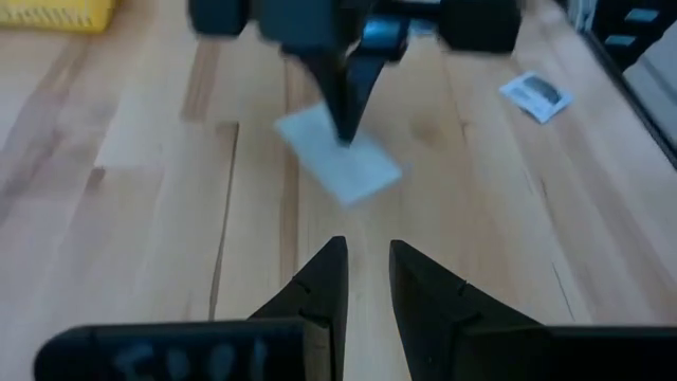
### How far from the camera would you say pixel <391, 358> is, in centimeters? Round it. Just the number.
18

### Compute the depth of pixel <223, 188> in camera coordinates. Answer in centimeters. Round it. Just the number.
22

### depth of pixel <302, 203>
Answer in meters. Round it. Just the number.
0.22

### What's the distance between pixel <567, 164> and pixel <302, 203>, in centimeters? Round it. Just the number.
22

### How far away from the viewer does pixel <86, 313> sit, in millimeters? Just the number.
172

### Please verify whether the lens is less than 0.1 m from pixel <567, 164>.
No.

